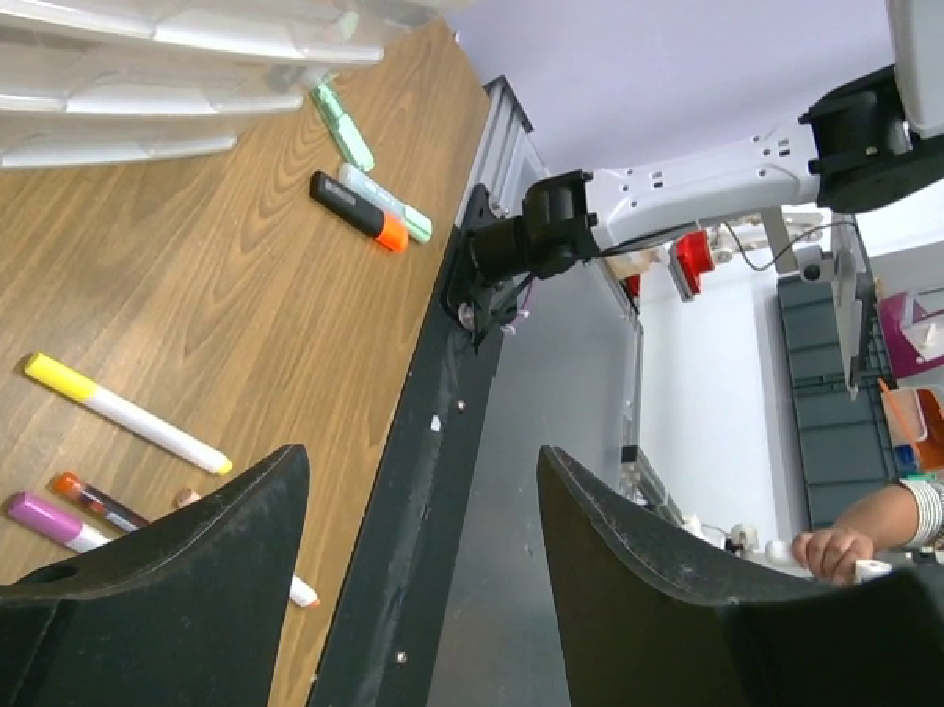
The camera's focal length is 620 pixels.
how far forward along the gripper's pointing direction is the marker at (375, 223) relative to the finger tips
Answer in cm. That'd be 36.4 centimeters.
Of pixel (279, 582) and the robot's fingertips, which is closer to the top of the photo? The robot's fingertips are closer to the top edge than pixel (279, 582).
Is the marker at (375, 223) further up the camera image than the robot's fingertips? Yes.
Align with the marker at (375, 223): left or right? Easy: left.
